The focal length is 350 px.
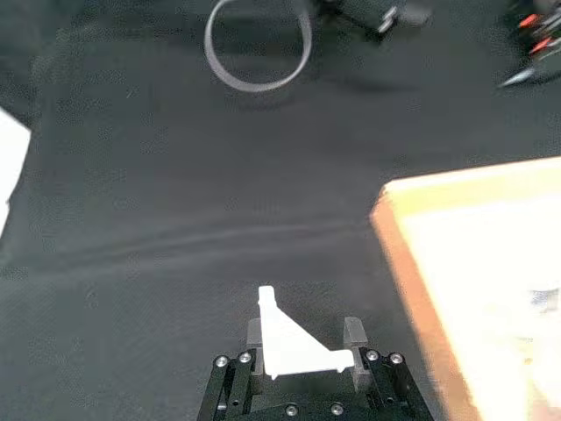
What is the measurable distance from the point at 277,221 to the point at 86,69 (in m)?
0.24

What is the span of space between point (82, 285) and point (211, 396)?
14.9cm

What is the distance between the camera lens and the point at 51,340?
0.21 metres

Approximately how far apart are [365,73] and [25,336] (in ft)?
1.15

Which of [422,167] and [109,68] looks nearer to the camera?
[422,167]

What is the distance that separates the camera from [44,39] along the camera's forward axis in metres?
0.81

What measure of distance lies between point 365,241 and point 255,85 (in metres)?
0.18

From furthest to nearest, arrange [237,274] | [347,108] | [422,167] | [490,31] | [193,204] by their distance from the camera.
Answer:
[490,31]
[347,108]
[422,167]
[193,204]
[237,274]

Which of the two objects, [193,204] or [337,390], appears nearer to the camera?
[337,390]

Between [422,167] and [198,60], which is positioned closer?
[422,167]

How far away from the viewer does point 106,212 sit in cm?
25.1

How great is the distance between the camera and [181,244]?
0.24 metres

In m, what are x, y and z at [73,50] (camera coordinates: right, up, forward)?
(-0.205, 0.160, 0.340)

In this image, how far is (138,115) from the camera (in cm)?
30.0

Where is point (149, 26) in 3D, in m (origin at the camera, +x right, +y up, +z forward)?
(-0.138, 0.196, 0.363)

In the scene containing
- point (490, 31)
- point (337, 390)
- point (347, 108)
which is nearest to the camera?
point (337, 390)

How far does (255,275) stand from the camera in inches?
9.15

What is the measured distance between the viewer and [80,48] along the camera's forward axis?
0.34m

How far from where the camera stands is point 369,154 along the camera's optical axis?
291 mm

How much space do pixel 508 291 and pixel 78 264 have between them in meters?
0.29

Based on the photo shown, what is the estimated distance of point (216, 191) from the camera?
0.868ft

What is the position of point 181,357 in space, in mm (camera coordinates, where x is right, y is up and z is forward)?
(-59, -87, 205)

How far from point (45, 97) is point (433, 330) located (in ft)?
1.19
